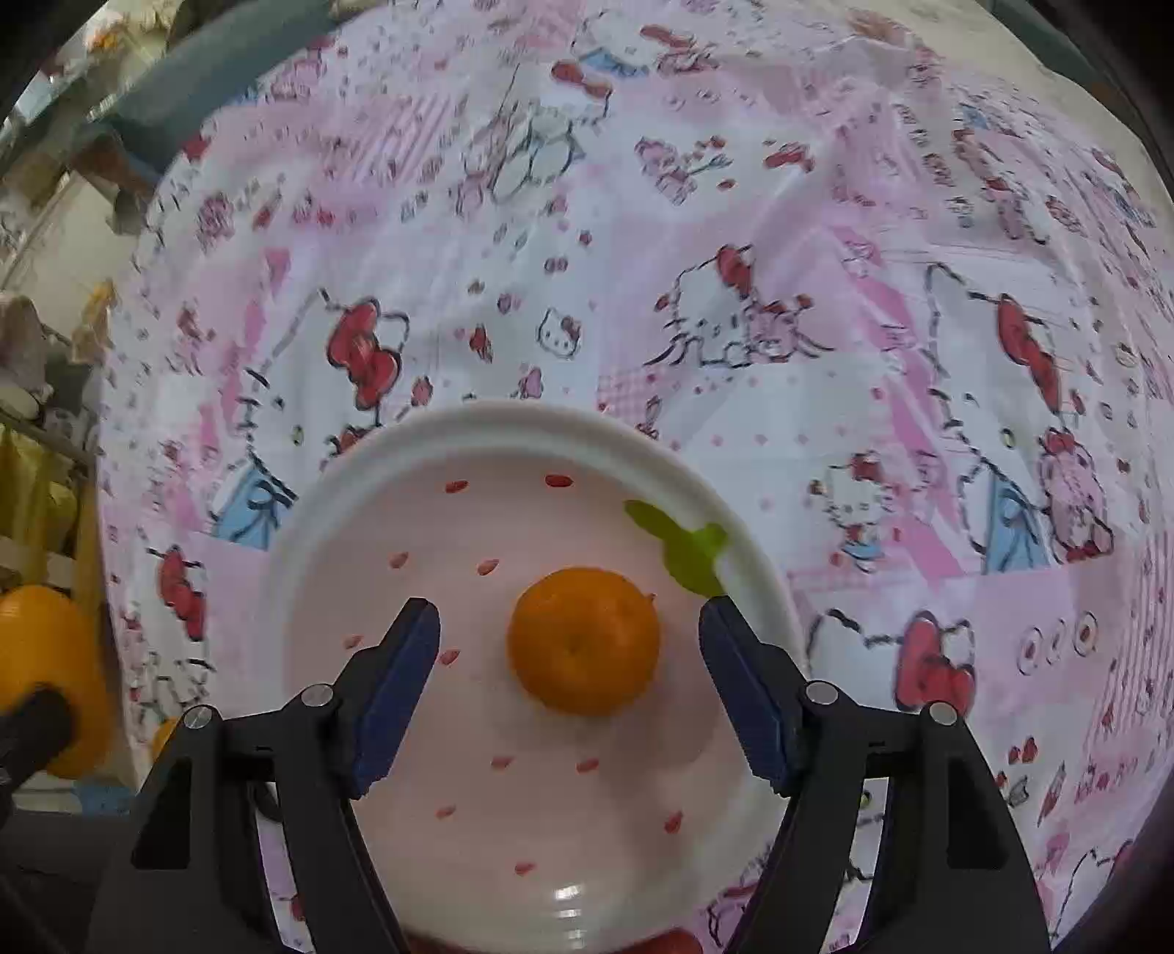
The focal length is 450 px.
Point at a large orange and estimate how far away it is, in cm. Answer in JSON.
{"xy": [585, 634], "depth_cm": 11.6}
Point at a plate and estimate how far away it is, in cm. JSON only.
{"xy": [519, 826], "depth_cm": 12.9}
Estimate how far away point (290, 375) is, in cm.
18.8
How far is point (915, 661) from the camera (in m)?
0.105
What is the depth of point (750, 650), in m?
0.087
